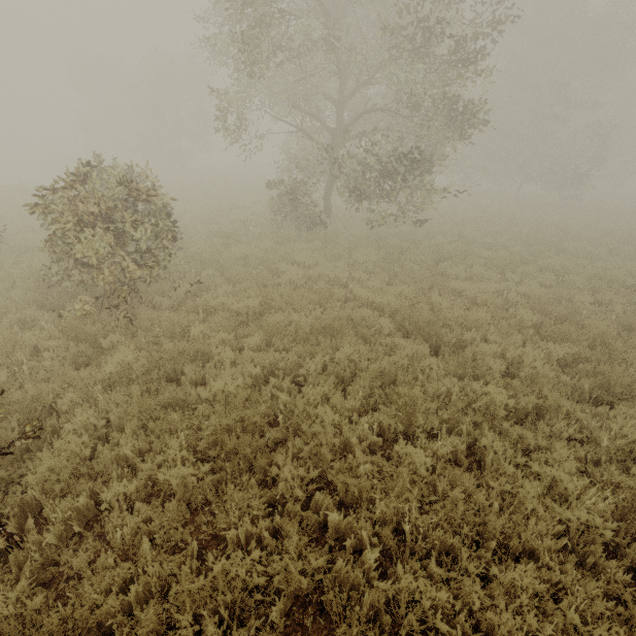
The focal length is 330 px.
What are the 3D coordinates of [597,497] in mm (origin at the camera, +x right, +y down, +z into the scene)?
(3063, 1966, 3591)

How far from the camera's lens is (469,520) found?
324 cm

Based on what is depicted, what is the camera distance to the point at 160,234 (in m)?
7.66

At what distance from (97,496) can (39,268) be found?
7.40 metres

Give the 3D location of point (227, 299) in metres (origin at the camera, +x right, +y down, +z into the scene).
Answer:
(-2.07, -0.43, 7.55)

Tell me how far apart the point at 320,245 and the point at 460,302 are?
231 inches

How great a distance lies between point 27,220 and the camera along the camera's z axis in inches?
575

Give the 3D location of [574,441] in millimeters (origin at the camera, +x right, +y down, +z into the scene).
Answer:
(3659, 1762, 4673)

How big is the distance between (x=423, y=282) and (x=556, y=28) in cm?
2618

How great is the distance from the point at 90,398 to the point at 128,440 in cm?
122

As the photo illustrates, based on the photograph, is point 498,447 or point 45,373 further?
point 45,373

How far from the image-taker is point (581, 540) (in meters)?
3.36

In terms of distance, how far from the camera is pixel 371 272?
34.6 feet

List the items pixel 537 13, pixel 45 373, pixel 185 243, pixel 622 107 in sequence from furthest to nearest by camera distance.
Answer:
pixel 622 107 → pixel 537 13 → pixel 185 243 → pixel 45 373

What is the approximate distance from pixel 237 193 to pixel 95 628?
24.7 m

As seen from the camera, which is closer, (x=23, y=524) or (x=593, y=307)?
(x=23, y=524)

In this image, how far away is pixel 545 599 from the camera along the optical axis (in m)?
2.85

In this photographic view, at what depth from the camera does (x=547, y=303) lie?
26.8 feet

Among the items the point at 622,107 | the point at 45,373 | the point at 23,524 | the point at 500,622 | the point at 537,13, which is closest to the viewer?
the point at 500,622

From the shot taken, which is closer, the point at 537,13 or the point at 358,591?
the point at 358,591

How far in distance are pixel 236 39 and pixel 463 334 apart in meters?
11.4
